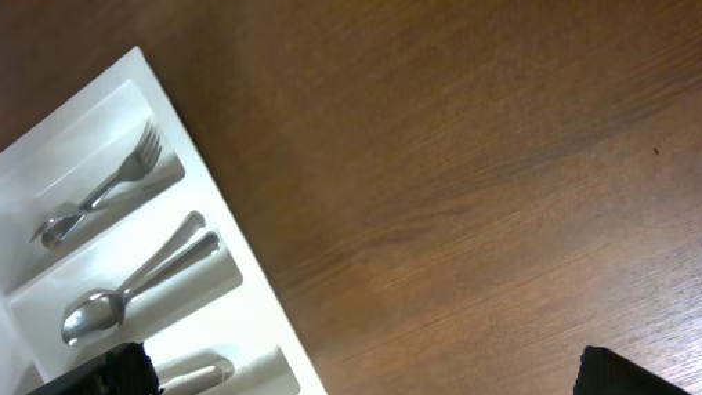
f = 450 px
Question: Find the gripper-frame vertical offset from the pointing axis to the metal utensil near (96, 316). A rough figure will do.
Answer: Shift 21 centimeters down.

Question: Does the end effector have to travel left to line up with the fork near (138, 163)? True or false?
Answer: True.

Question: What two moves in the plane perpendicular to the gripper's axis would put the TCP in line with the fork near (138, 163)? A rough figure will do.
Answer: Move the gripper 22 centimeters left and 7 centimeters down.

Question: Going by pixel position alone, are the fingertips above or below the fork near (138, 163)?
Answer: The fingertips appear below the fork near (138, 163) in the shot.

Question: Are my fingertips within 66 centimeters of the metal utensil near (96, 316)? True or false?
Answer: True.

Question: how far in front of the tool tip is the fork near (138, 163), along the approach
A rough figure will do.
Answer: 33 centimeters from the fingertips.

